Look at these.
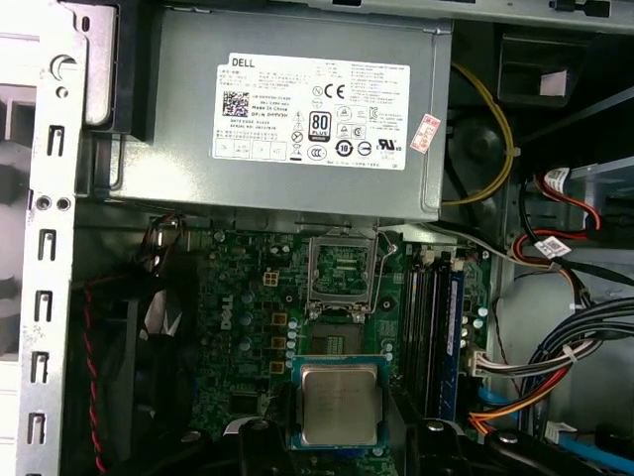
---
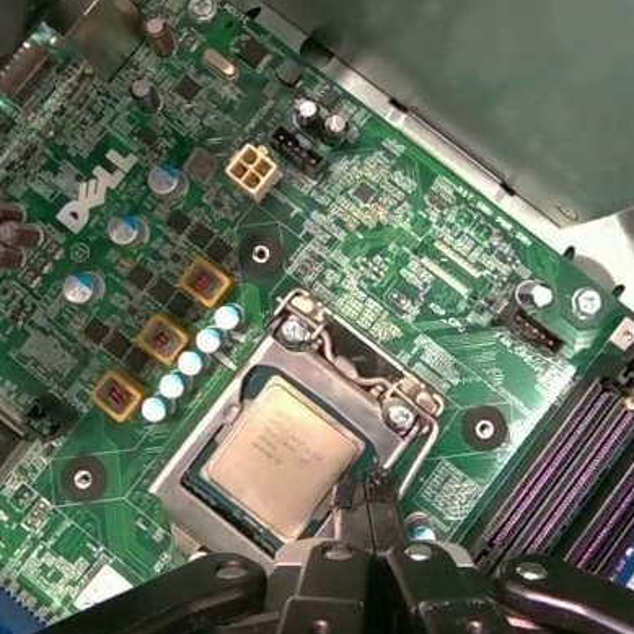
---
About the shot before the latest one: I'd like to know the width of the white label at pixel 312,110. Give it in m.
0.042m.
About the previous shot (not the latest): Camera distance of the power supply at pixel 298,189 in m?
0.158m.
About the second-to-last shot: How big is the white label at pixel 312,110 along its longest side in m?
0.078m.
